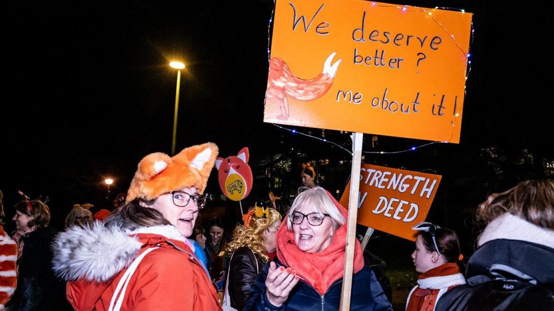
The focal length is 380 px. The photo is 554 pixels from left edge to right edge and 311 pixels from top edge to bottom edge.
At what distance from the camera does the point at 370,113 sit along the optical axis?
8.59ft

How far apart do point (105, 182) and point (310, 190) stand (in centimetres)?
2552

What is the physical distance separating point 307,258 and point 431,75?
5.27 feet

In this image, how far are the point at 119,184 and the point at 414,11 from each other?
954 inches

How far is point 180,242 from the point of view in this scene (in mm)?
2221

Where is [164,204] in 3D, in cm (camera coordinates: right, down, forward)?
(-71, 31, 243)

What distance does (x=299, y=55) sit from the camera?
264 cm

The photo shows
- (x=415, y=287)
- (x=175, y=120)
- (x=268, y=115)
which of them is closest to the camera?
(x=268, y=115)

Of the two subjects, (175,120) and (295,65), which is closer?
(295,65)

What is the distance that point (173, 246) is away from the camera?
2.11m

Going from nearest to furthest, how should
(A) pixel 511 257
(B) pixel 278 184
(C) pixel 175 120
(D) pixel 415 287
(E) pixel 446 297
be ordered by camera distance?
1. (A) pixel 511 257
2. (E) pixel 446 297
3. (D) pixel 415 287
4. (C) pixel 175 120
5. (B) pixel 278 184

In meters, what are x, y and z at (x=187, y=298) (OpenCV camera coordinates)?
(-0.45, 0.73, 1.95)

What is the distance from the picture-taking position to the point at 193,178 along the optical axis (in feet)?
8.28

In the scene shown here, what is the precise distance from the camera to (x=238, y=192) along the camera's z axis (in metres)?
7.40

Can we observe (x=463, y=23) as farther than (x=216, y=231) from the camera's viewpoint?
No

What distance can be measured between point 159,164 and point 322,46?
1.35 meters

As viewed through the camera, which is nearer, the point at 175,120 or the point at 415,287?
the point at 415,287

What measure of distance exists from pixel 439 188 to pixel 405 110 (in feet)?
51.4

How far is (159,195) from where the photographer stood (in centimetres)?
240

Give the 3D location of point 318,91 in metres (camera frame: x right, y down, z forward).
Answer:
(0.28, -0.43, 2.60)

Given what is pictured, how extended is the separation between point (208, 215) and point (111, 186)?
9785 mm

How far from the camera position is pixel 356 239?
2.90 meters

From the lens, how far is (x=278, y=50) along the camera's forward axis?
261 cm
